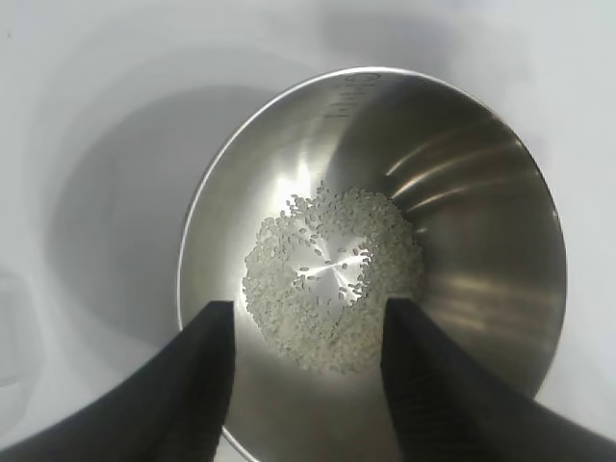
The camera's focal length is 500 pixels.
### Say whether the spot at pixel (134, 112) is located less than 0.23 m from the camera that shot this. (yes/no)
no

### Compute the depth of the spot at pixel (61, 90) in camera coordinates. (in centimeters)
28.5 cm

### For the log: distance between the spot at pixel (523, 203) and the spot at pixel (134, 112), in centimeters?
22.9 cm

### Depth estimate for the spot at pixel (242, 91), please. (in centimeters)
31.8 cm

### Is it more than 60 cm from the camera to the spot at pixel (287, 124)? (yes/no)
no

